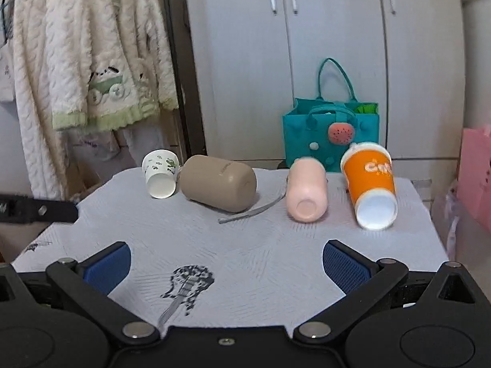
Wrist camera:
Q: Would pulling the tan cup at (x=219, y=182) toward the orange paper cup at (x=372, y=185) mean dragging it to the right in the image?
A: yes
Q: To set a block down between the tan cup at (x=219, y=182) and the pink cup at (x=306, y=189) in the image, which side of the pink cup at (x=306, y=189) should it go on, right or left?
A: left
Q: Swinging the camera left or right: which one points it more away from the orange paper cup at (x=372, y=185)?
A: left
